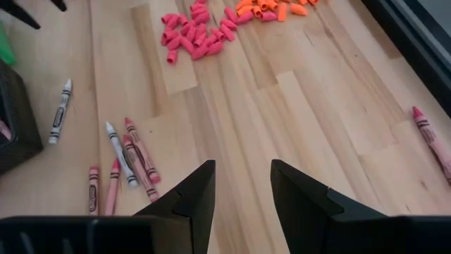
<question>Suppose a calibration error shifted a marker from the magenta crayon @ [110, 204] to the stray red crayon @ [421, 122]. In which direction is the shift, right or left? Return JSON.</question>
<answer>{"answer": "right"}</answer>
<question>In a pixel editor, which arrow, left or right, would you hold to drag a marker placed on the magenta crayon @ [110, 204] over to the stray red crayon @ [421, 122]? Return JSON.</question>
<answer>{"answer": "right"}</answer>
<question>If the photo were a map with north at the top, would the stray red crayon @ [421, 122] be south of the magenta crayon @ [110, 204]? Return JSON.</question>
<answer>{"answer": "no"}</answer>
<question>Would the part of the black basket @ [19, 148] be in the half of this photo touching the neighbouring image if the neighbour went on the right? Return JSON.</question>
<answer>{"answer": "no"}</answer>
